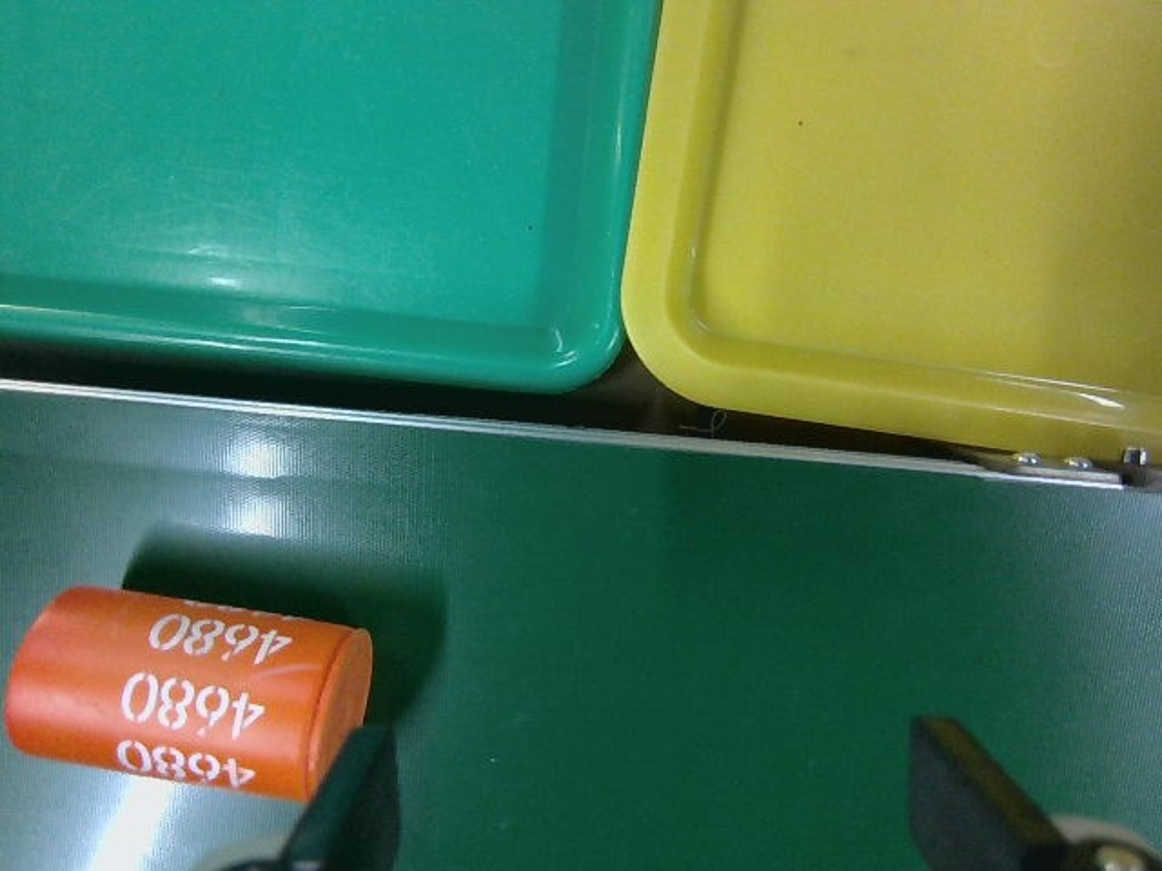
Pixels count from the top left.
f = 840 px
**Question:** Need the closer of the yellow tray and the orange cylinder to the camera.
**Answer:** The orange cylinder

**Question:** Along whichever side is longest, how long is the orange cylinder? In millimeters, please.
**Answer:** 87 millimetres

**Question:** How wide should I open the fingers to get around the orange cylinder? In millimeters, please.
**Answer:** 44 millimetres

